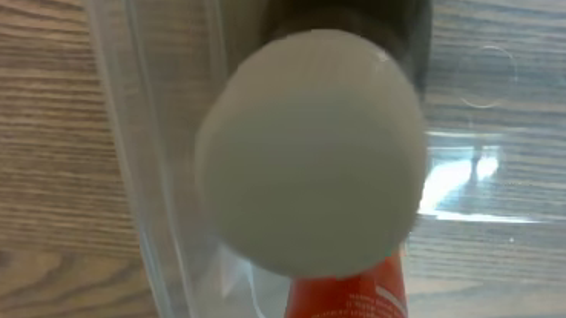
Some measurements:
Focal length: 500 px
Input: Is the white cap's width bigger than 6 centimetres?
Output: No
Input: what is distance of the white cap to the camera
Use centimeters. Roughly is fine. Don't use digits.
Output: Six centimetres
